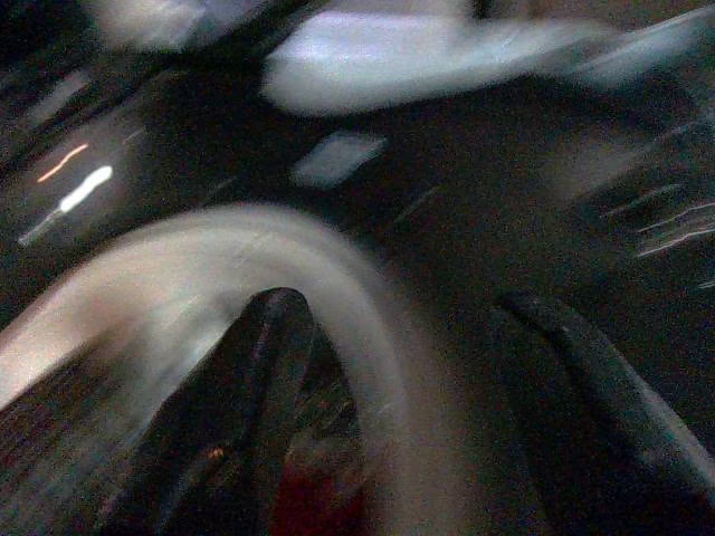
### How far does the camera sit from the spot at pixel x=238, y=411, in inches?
about 2.5 in

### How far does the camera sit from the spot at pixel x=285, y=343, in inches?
about 3.1 in

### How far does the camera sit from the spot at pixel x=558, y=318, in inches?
about 3.1 in

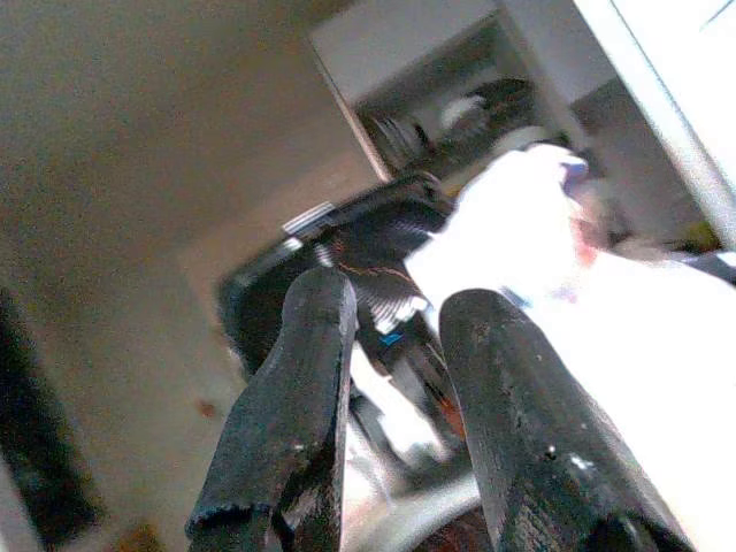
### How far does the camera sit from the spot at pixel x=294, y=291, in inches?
about 3.7 in

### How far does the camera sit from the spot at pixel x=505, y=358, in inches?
about 2.9 in

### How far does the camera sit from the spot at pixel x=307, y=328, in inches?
about 3.0 in

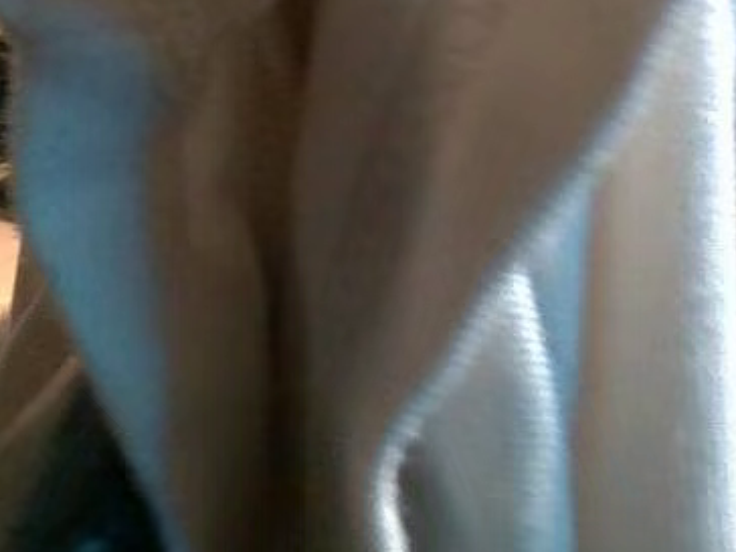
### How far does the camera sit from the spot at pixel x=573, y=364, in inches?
about 2.4 in

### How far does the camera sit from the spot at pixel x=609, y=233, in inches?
about 2.3 in

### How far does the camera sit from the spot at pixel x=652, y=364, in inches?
about 2.3 in

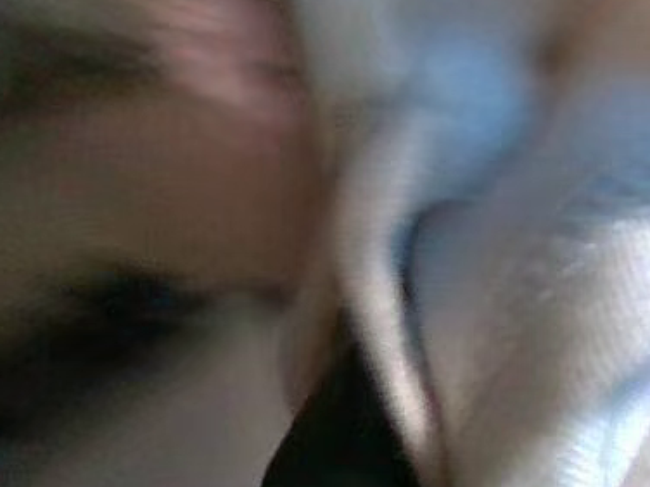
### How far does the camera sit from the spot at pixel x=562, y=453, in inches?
about 2.0 in

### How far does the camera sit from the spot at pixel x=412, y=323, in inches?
about 2.4 in

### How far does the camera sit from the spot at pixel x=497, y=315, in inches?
about 2.2 in

